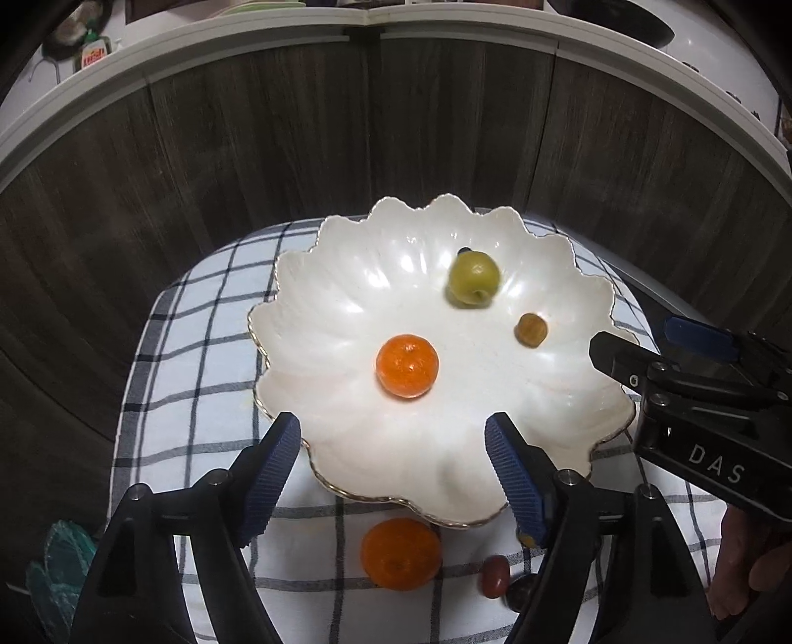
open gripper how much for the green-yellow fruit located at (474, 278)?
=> Around 44mm
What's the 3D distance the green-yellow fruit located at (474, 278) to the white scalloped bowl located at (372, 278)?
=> Around 96mm
